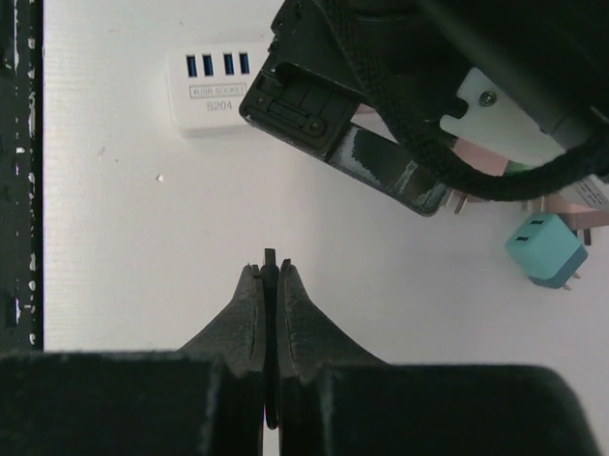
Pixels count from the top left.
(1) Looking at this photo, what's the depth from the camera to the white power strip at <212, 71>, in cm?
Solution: 24.4 cm
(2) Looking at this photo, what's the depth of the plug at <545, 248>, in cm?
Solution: 31.1 cm
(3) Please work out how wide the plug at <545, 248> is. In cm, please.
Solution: 5.2 cm
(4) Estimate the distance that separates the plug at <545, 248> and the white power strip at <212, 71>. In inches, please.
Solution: 10.7 in
